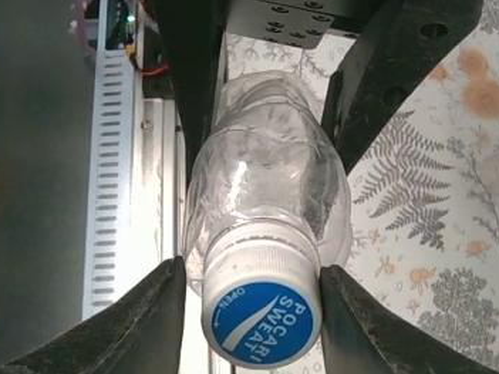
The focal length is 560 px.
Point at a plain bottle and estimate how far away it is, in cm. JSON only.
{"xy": [269, 222], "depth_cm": 14.9}
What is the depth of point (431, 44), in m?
0.159
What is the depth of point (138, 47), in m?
0.569
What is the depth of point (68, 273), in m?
0.501
